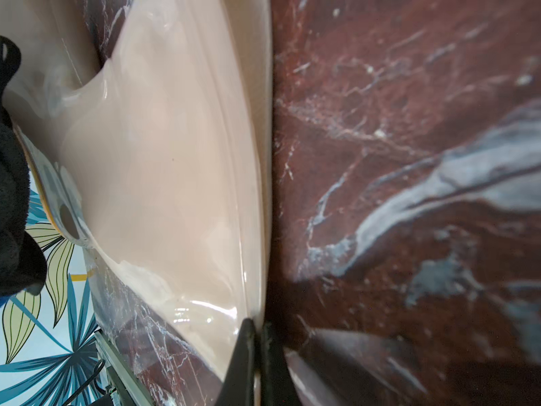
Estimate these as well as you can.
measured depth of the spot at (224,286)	11.4 cm.
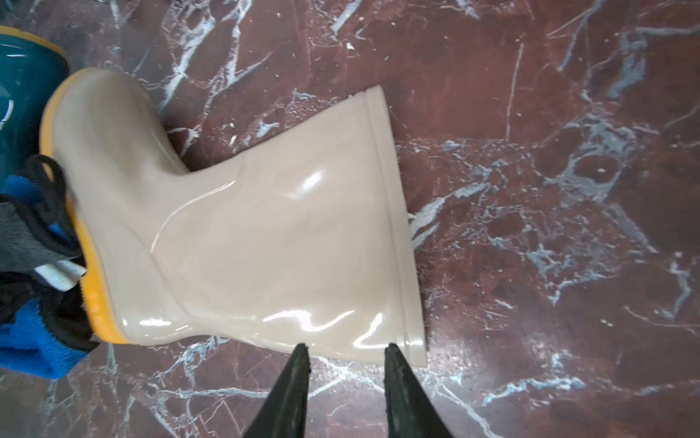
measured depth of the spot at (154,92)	28.6 cm.
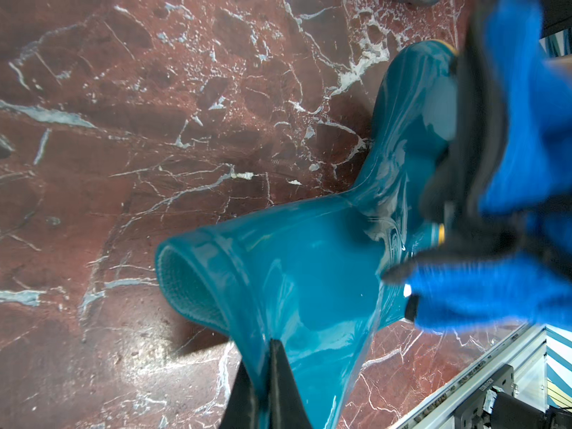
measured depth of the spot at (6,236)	12.3 cm.
